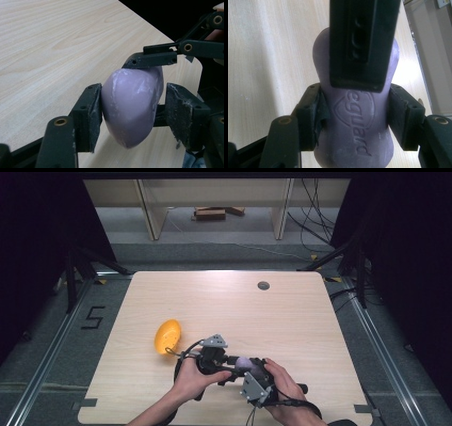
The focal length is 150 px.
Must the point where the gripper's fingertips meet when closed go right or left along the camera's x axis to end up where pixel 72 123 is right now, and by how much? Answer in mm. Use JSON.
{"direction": "left", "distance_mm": 35}

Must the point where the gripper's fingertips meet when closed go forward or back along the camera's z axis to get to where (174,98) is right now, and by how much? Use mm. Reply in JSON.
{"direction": "back", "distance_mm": 23}

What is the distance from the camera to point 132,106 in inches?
3.63

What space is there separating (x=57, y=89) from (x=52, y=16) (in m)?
0.165

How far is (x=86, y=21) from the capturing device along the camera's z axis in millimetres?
329

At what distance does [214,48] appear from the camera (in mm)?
95

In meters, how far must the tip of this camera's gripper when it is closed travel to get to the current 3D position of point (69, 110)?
0.116

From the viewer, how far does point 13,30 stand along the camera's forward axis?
0.797 feet

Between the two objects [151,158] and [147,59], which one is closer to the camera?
[147,59]

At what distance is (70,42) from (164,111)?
8.33 inches

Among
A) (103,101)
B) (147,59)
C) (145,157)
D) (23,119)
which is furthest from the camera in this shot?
(145,157)

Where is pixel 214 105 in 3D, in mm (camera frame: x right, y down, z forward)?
(84, 18, 118)

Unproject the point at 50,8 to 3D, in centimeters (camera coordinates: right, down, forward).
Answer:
(-12.2, -15.2, 31.1)

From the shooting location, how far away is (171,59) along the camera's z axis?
0.103m

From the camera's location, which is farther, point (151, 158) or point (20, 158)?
point (151, 158)

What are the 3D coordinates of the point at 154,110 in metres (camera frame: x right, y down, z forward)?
(0.031, 0.019, 0.106)

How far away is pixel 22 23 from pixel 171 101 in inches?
10.66

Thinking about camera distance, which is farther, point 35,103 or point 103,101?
point 35,103

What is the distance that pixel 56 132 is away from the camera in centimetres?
6.3

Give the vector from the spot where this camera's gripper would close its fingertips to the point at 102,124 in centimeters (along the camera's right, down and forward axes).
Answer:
(-3.0, 4.7, 9.2)

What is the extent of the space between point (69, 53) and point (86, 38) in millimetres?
56

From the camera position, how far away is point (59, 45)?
26.0cm

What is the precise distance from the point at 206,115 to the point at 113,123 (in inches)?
2.07

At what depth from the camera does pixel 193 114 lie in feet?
0.228

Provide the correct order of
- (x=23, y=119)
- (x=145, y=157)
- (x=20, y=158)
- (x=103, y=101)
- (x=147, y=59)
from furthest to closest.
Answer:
1. (x=145, y=157)
2. (x=23, y=119)
3. (x=147, y=59)
4. (x=103, y=101)
5. (x=20, y=158)

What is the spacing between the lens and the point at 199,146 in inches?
2.85

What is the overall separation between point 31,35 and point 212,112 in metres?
0.266
